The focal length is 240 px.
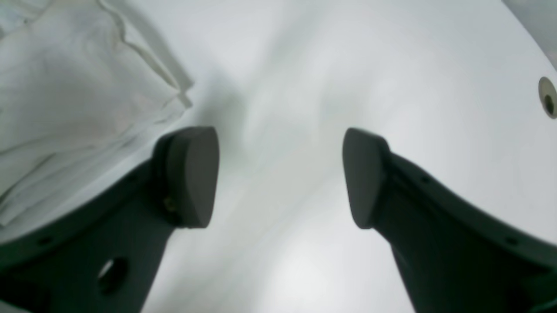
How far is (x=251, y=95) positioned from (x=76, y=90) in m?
0.132

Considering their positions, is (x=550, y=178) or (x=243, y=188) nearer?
(x=243, y=188)

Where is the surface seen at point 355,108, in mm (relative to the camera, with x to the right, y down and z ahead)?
(81, -51, 252)

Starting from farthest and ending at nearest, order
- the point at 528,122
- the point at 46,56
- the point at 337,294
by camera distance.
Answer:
the point at 528,122
the point at 337,294
the point at 46,56

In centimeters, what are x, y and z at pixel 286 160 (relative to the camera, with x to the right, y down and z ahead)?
(0.7, 0.3, 22.8)

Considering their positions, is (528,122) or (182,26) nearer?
(182,26)

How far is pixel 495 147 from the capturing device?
31.4cm

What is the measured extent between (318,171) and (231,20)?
6.46 inches

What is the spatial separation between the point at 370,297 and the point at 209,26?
0.307 m

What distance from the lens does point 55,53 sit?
0.558 feet

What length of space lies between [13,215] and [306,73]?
258 millimetres

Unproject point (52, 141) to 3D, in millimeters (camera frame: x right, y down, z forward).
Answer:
(-161, -11, 167)

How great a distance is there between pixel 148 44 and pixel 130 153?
9.1 centimetres

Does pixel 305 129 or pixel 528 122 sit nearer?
pixel 305 129

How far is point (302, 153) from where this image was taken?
23.3 cm

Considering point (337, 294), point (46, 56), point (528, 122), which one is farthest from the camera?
point (528, 122)

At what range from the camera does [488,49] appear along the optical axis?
1.073 feet

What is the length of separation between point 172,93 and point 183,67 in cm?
2.5

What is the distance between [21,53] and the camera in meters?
0.163

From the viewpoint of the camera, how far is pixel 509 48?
34.3 centimetres

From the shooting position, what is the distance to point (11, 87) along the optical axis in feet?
0.522

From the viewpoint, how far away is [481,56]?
1.055 ft

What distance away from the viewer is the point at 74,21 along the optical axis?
0.577ft
